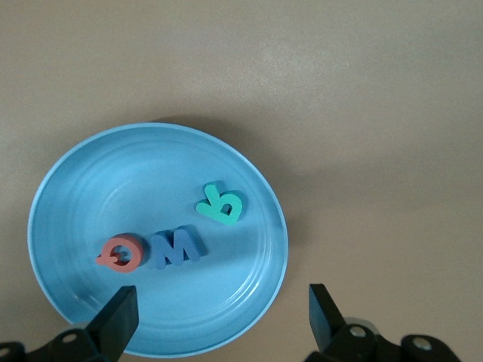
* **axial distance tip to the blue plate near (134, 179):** 7.7 cm
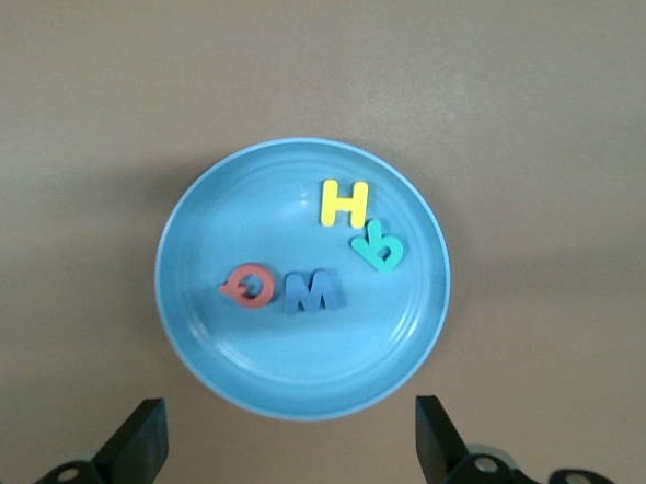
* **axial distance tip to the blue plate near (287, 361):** 15.1 cm
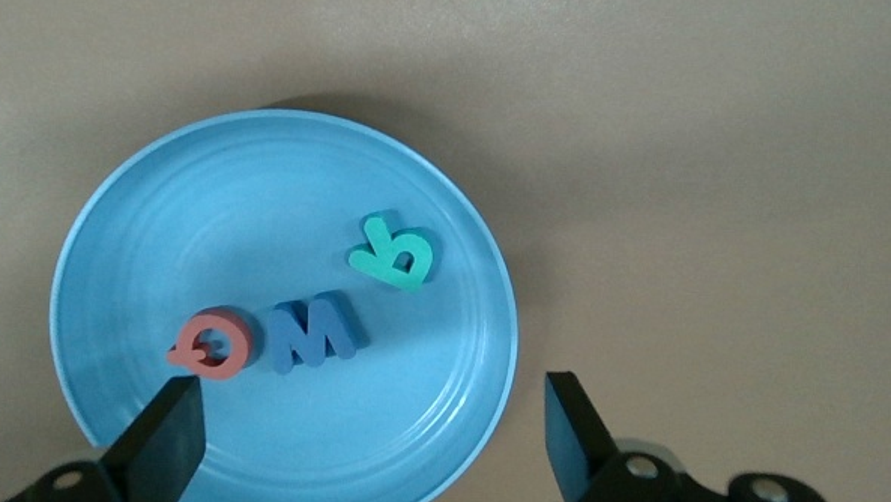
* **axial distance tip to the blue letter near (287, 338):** 9.5 cm
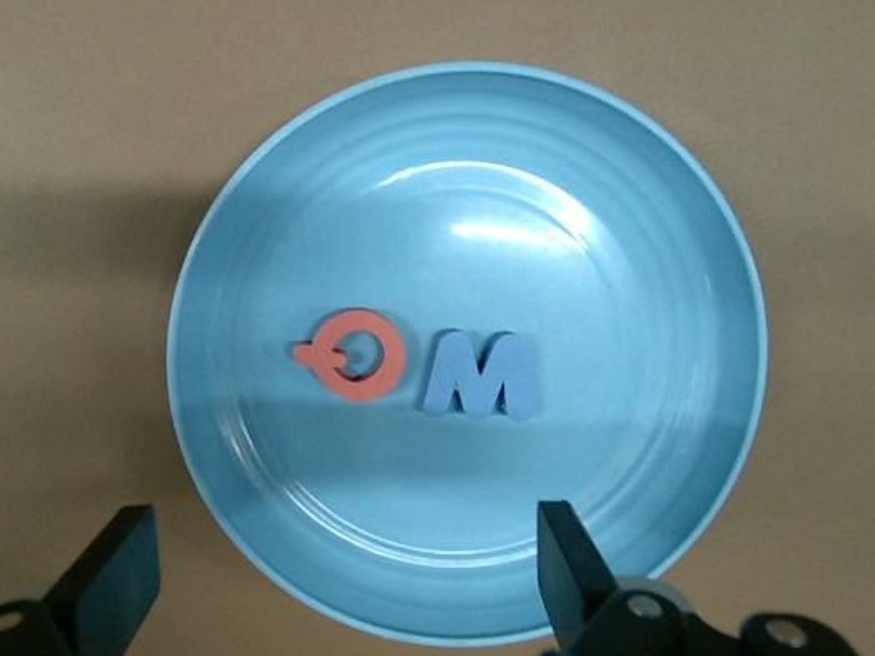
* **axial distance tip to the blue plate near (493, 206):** 7.4 cm
